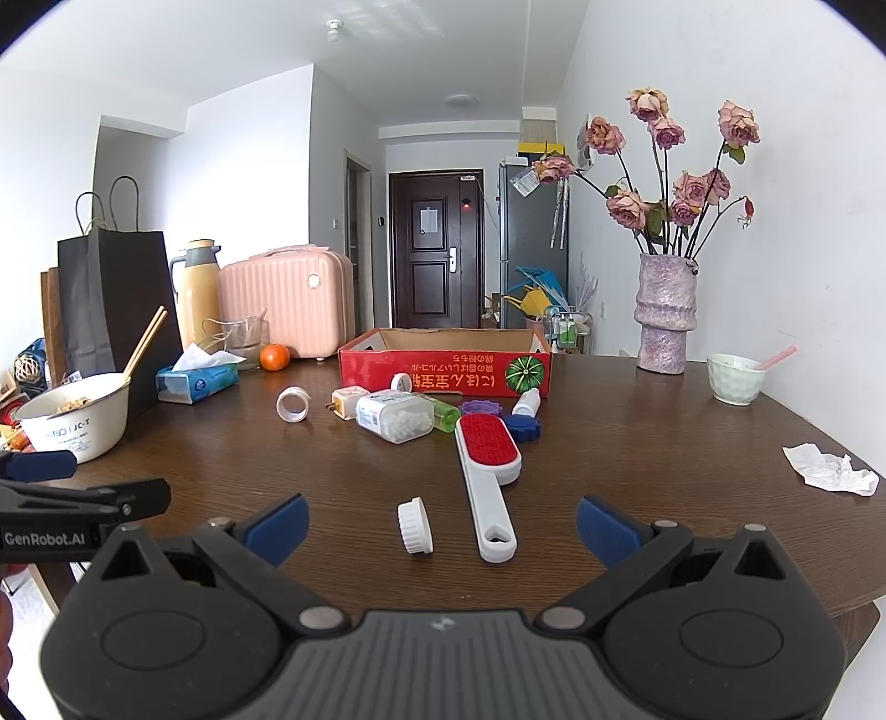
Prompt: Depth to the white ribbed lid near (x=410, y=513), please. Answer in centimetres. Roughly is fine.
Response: Roughly 28 centimetres.

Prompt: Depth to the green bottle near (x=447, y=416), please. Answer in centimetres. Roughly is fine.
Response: Roughly 50 centimetres.

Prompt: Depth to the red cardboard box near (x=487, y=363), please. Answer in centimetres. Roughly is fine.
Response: Roughly 61 centimetres.

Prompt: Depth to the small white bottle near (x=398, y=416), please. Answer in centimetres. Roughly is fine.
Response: Roughly 47 centimetres.

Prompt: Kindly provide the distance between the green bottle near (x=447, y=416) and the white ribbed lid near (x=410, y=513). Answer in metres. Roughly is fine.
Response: Roughly 0.23 metres.

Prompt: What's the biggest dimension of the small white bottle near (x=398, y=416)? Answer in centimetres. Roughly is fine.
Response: Roughly 10 centimetres.

